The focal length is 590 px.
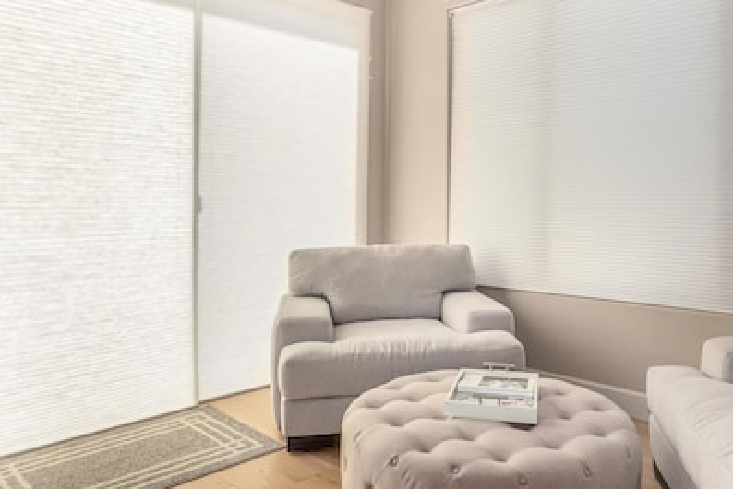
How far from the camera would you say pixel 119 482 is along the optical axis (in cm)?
240

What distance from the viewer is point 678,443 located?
70.0 inches

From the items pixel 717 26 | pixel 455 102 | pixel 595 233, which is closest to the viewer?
pixel 717 26

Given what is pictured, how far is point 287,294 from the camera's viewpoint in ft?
10.7

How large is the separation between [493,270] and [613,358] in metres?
0.84

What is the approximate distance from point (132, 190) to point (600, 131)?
2.35 m

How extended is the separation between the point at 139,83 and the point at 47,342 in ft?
4.10

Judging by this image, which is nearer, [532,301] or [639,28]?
[639,28]

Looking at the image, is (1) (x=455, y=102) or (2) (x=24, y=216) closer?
(2) (x=24, y=216)

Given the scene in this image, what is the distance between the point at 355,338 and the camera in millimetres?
2738

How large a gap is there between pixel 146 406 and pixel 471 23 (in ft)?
9.12

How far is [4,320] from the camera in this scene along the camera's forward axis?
2650 millimetres

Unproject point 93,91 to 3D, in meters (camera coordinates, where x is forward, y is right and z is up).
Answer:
(2.79, -1.24, 0.71)

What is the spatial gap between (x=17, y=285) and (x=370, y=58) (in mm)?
2424

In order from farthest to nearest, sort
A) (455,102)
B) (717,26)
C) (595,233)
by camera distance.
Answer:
(455,102), (595,233), (717,26)

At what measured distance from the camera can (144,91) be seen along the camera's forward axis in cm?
295

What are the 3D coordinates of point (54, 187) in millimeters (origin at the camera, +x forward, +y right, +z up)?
(2713, -1357, 260)

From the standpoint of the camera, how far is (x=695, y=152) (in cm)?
262

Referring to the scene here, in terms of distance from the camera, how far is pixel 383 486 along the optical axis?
172cm

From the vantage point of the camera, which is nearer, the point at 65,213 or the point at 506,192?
the point at 65,213

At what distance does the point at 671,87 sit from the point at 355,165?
197 cm

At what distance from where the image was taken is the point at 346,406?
2.61 meters

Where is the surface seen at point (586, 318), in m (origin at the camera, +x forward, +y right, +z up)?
(3.08, 1.16, -0.38)
